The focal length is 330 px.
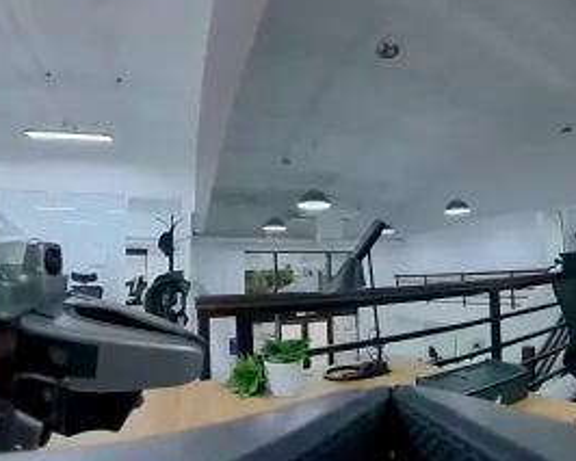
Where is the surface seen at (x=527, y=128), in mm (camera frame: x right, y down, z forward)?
(3915, -1774, 4324)

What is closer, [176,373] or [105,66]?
[176,373]

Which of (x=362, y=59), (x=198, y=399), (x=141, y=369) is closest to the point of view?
(x=141, y=369)

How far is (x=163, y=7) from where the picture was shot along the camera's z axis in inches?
116.05

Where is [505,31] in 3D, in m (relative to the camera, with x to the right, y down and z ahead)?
(2.115, -2.131, 2.530)

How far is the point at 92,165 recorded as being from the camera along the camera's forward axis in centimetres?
516.2

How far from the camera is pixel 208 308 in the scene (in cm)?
122.1

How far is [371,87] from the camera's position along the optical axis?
12.777 ft

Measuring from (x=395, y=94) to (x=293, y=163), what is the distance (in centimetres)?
253.8

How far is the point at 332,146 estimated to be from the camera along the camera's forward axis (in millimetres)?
5474

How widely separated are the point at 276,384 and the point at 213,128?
2.12 m

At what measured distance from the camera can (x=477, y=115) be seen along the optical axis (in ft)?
13.84

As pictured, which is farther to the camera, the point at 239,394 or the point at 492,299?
the point at 492,299

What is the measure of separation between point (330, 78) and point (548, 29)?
2.58 meters

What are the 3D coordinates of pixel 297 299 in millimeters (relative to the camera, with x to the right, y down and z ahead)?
(33, 278, 1317)

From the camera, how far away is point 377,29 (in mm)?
2892

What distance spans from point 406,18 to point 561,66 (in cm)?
217.8

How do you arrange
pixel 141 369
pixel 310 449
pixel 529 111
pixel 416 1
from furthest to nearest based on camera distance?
1. pixel 529 111
2. pixel 416 1
3. pixel 141 369
4. pixel 310 449

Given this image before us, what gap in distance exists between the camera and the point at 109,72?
393.3 centimetres

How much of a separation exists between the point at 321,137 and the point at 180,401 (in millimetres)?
4806

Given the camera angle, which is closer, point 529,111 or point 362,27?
point 362,27

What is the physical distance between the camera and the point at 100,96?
14.529 feet

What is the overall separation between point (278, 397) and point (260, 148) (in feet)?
16.60
